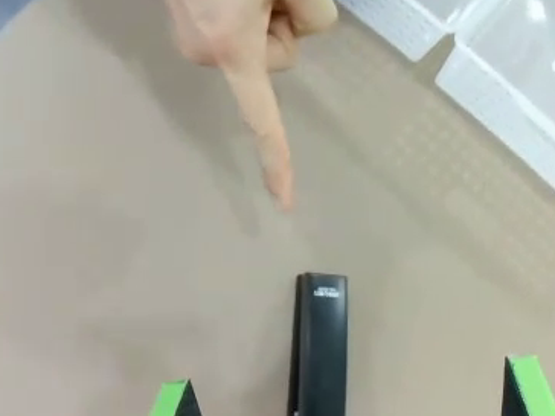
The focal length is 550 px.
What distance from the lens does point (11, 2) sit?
1374mm

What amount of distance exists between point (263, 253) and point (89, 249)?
0.13 m

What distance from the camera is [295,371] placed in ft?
1.19

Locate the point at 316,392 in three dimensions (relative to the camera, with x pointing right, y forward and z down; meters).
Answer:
(0.024, 0.328, 0.114)

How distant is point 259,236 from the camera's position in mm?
399

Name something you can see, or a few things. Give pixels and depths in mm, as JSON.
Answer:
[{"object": "black stapler", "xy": [320, 355], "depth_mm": 337}]

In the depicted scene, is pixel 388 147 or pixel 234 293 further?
pixel 388 147

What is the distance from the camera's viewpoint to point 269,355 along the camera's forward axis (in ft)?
1.25

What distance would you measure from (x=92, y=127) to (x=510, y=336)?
363 mm

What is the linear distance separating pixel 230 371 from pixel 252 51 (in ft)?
0.73

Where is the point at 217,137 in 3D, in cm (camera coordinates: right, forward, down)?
(-4.5, 41.2, -5.3)

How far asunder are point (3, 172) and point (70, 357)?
0.15m

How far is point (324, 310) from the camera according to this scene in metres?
0.35

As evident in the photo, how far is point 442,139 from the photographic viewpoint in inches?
17.09

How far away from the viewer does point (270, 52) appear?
0.953 feet

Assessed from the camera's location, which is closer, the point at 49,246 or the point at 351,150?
the point at 49,246

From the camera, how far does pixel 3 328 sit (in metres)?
0.36

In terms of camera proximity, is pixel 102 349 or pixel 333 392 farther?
pixel 102 349
